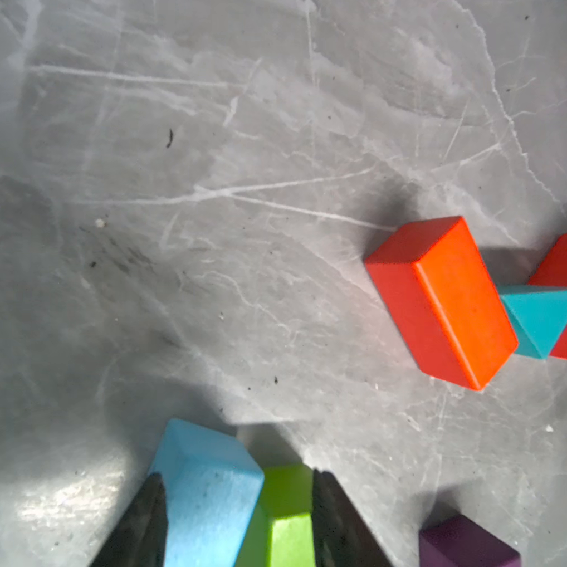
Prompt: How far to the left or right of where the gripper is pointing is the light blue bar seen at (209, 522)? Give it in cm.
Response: 1.2 cm to the left or so.

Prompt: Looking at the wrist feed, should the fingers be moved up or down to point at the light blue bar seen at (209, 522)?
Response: Down, as the camera sees it.

